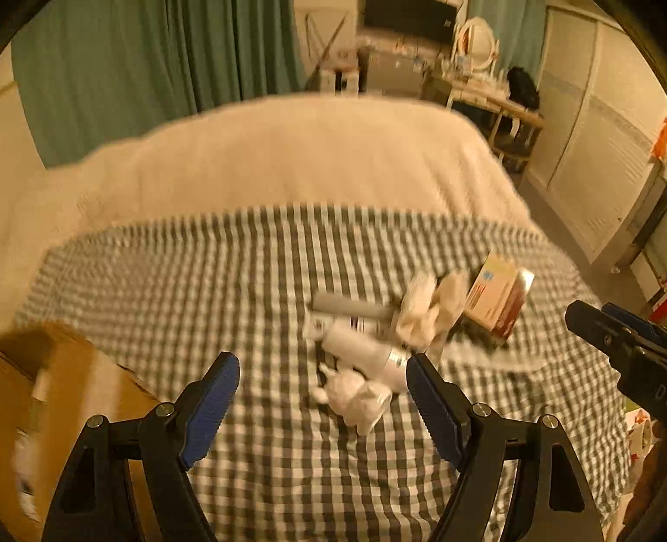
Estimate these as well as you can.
d_depth(the cream blanket near [289, 164], the red-and-cream carton near [498, 300]) - 0.113 m
the red-and-cream carton near [498, 300] to the white bottle near [367, 351] straight line - 0.174 m
farther from camera (the white bottle near [367, 351] vs the checked cloth near [255, 293]) - The checked cloth
the white wad near [354, 395] z-depth - 0.208 m
